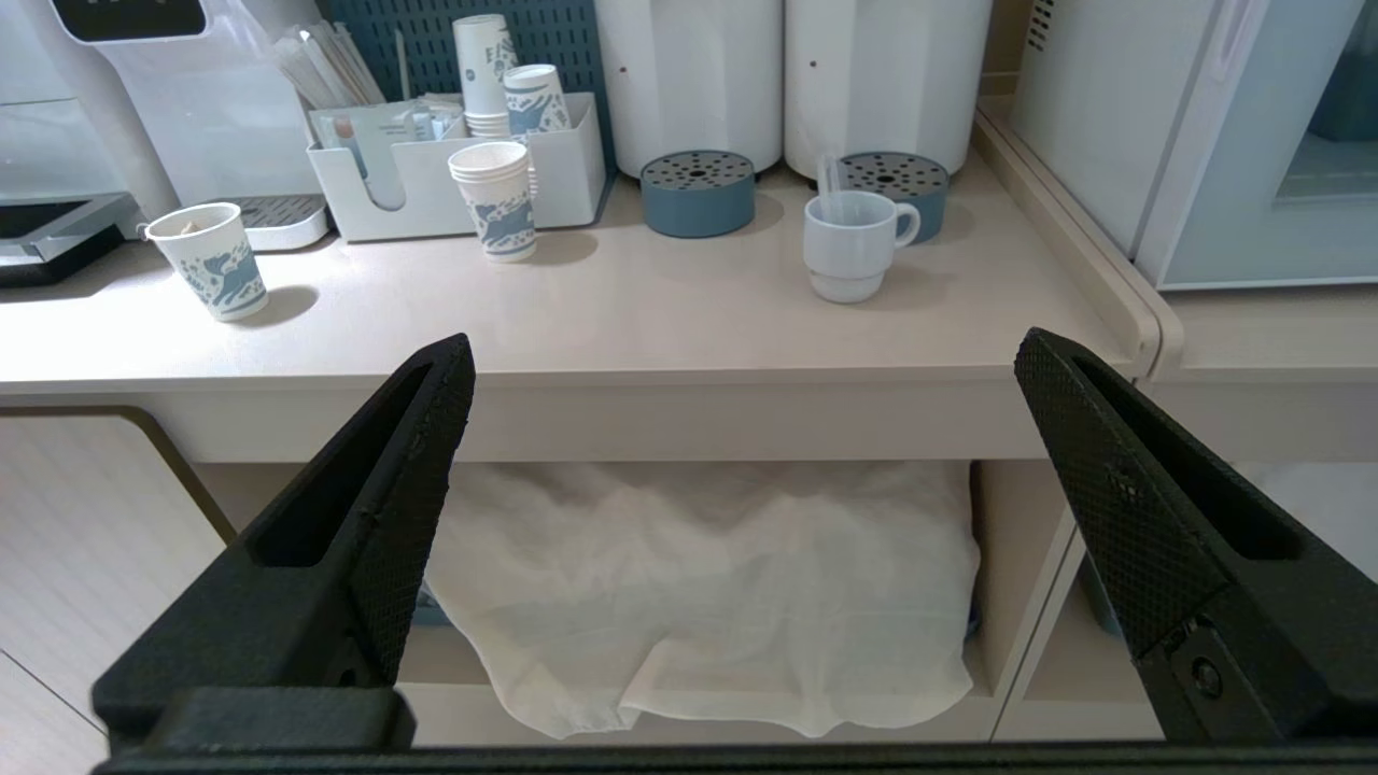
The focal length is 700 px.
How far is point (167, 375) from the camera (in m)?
0.582
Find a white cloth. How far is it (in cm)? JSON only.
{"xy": [701, 580], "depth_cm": 83.3}
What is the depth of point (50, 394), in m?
0.602
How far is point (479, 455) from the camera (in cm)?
62.1
